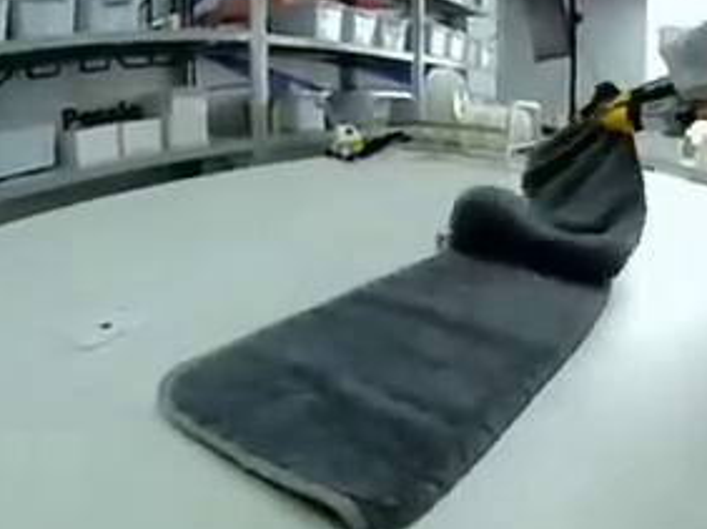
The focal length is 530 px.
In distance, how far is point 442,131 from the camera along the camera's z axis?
1367 millimetres

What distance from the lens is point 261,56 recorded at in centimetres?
246.5

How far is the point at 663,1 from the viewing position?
15.600ft

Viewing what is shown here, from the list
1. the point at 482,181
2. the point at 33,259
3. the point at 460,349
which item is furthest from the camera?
the point at 482,181

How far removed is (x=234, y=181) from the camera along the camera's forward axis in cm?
104.7

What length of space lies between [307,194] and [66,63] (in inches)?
84.24

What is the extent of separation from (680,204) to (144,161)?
6.859 feet

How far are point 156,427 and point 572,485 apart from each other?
211mm

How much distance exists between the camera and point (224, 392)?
0.277m

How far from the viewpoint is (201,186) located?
999mm

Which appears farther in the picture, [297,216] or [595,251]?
[297,216]

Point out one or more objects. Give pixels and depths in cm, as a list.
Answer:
- white table (16, 512): 18.4 cm

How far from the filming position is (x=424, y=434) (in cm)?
24.1

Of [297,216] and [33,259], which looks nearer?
[33,259]

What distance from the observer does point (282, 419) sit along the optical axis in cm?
25.4

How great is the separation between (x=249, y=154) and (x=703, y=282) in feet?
9.085

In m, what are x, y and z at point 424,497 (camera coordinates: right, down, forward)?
(0.030, 0.094, 0.202)

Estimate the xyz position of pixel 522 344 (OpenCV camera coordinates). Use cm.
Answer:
(11.3, 5.1, 34.0)
